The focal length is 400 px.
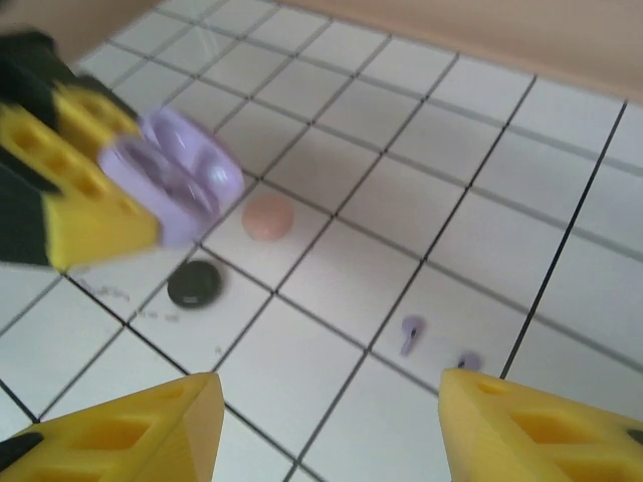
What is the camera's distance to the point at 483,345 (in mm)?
323

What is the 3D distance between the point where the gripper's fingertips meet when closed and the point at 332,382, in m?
0.240

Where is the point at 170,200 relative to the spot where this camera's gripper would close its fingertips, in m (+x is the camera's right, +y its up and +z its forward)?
(-0.059, 0.051, 0.057)

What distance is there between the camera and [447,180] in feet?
1.359

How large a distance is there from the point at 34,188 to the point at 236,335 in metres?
0.244

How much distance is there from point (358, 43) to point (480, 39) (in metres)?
0.162

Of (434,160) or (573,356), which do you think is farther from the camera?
(434,160)

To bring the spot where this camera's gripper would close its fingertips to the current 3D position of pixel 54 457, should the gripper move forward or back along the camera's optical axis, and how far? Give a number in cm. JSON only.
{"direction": "back", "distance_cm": 3.4}

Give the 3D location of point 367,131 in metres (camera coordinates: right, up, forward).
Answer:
(0.054, 0.133, 0.463)

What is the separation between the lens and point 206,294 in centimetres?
35.7

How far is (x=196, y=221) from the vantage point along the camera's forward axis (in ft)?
0.515

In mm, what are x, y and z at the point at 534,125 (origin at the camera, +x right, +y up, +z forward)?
(240, 135, 441)

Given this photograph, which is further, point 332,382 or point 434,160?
point 434,160

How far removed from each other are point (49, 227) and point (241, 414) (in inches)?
9.07

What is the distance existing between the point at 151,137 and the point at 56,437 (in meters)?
0.124

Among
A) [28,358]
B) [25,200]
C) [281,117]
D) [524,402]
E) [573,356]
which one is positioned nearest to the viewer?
[524,402]

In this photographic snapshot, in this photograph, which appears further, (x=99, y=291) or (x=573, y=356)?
(x=99, y=291)

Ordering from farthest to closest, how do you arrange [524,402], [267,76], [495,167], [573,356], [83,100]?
[267,76] > [495,167] > [573,356] > [83,100] > [524,402]

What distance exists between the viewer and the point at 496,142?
0.435 metres

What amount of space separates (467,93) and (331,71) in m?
0.178

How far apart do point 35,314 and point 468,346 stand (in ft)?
1.321

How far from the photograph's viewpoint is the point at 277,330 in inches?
13.71

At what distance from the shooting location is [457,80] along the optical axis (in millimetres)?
492

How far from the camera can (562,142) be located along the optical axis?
16.70 inches

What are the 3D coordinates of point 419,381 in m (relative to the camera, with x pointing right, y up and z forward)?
(0.078, -0.108, 0.314)

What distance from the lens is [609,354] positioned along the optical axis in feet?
1.014

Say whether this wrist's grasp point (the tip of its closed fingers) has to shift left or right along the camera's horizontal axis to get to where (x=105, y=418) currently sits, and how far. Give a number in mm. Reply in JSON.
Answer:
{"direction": "left", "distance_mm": 41}
